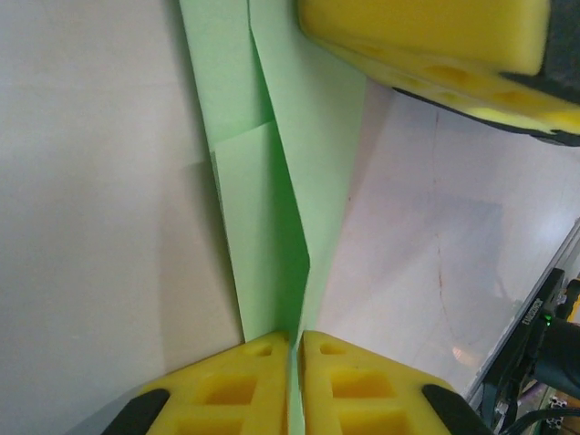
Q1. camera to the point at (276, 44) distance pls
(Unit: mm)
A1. 69

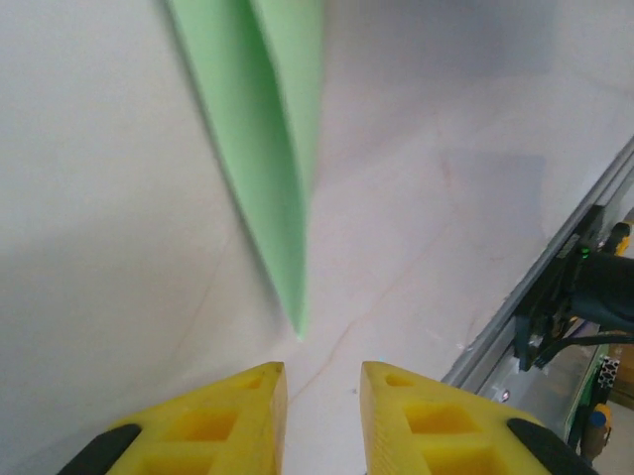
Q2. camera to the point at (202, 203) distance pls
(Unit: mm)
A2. 93

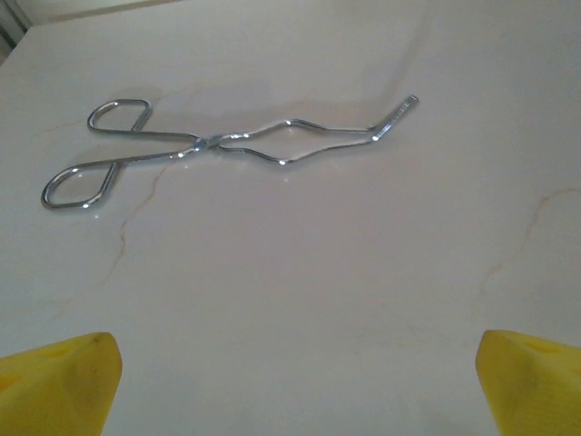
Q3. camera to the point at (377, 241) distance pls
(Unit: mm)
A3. 176

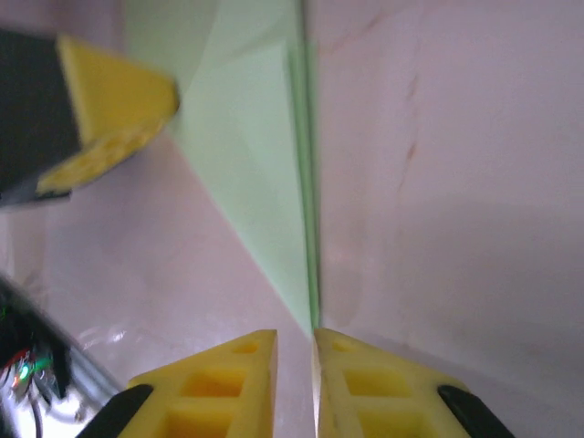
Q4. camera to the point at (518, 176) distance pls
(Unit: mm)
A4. 79

